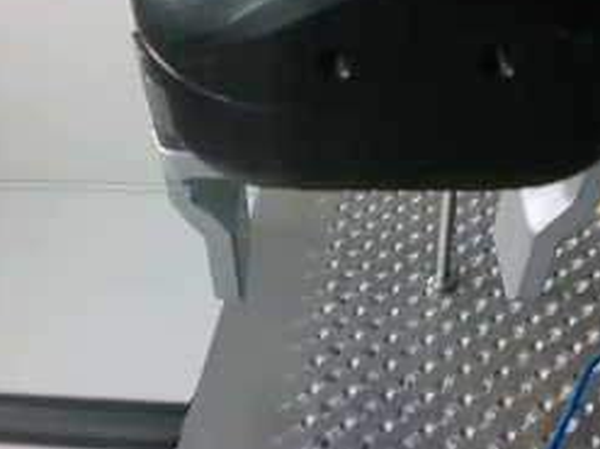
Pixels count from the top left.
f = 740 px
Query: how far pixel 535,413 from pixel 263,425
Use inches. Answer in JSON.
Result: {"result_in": 5.4}
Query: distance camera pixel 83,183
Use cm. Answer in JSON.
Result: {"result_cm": 172.1}
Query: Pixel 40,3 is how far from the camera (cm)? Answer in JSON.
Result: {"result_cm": 144.6}
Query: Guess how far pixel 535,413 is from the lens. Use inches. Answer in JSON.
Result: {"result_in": 14.6}
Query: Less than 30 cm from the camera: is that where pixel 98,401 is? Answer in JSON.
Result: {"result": false}
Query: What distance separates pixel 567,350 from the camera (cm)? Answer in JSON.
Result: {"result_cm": 40.1}
